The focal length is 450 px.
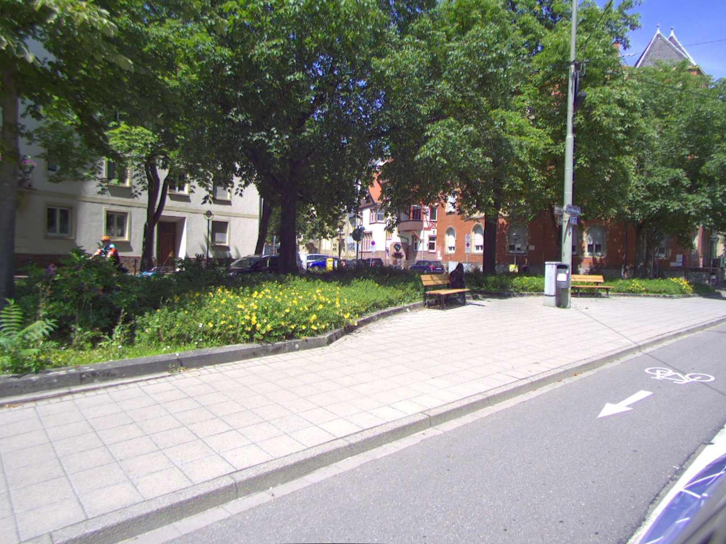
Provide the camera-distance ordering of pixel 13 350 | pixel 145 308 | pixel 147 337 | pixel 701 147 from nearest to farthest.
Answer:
1. pixel 13 350
2. pixel 147 337
3. pixel 145 308
4. pixel 701 147

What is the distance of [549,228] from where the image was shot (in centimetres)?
3985

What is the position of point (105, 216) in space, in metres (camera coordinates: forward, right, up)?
(24.00, -14.25, 2.94)

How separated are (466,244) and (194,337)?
1358 inches

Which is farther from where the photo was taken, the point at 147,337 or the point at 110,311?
the point at 110,311

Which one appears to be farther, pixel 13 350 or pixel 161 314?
pixel 161 314

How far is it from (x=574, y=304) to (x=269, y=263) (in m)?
12.0

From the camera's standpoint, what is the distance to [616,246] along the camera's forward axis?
129 ft

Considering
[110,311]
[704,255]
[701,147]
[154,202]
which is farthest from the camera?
[704,255]

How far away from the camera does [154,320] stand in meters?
5.52

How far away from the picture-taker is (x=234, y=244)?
3049 cm

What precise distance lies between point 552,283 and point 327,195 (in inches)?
346

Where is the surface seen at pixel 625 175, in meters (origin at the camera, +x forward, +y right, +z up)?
(20.41, 11.37, 4.08)

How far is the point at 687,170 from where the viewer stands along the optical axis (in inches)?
869

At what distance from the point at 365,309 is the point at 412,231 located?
172 feet

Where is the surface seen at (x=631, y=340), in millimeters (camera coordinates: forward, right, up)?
(8622, 4900, -1206)

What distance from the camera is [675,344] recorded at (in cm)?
885

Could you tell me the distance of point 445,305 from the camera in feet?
37.6

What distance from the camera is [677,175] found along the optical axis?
868 inches

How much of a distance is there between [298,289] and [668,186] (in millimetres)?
26209

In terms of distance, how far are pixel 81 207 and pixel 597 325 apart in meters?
24.1

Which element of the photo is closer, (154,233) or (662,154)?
(662,154)

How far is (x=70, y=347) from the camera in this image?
5571 millimetres
